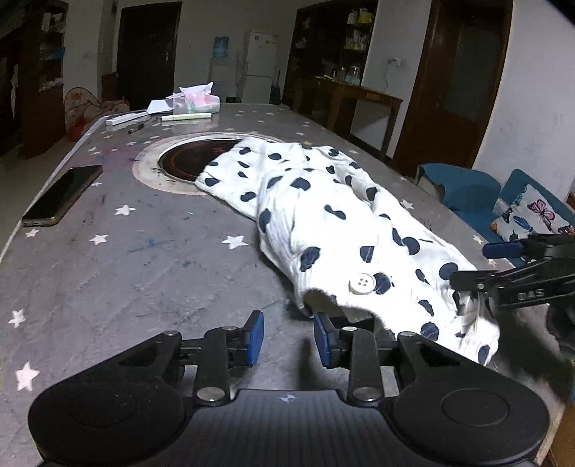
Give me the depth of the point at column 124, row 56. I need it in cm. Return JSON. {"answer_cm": 285.8}
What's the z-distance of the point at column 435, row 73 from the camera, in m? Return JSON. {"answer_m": 1.745}
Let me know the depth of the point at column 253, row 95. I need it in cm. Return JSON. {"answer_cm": 386.1}
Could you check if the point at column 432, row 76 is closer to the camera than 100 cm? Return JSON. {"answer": false}
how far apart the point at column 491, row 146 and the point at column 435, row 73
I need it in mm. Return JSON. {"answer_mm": 918}
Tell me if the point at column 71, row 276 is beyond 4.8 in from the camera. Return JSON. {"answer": true}
